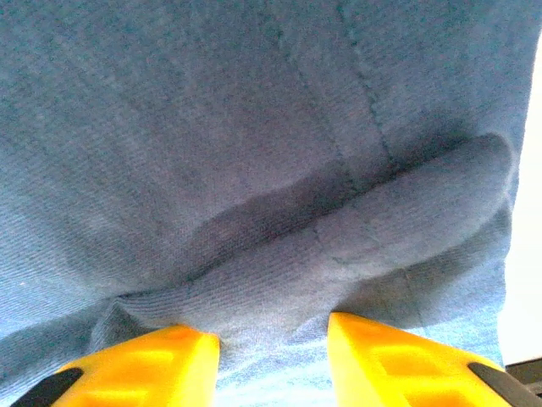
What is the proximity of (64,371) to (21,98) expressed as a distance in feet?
0.16

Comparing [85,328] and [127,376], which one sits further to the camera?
[85,328]

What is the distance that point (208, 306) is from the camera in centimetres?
7.2

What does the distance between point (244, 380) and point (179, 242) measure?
65 millimetres

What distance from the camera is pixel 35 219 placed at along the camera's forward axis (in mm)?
61

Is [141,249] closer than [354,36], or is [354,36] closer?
[354,36]

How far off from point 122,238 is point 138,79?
0.106ft

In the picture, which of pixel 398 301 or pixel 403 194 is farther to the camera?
pixel 398 301

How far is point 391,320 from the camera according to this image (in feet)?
0.29

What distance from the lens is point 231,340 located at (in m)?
0.08

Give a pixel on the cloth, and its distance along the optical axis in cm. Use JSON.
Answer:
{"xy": [356, 238], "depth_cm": 6.6}

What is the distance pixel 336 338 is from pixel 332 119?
55mm

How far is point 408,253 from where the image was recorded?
68 millimetres

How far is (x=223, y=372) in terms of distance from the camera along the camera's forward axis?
0.09 metres

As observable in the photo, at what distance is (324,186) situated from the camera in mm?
65

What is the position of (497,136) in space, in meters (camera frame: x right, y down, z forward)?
(0.042, -0.012, 0.061)

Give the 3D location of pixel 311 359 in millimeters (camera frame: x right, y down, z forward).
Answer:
(14, 48, 103)

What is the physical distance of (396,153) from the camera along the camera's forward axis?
0.204 ft
